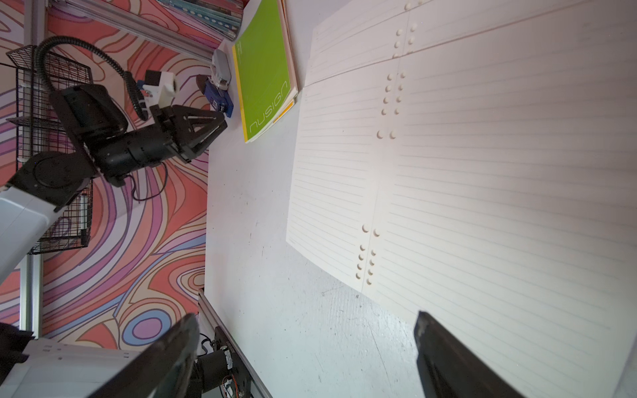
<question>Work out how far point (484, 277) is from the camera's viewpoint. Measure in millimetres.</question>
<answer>Around 156 millimetres.</answer>
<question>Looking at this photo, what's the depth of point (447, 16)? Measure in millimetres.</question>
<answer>Around 177 millimetres.</answer>
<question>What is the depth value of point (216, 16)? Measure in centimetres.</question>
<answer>Around 49.5 centimetres.</answer>
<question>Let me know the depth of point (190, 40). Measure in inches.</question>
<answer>Around 27.0 inches.</answer>
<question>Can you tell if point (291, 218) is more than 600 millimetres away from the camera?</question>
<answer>No.</answer>
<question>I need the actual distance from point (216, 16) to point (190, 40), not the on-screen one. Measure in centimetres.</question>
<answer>Around 26.0 centimetres.</answer>
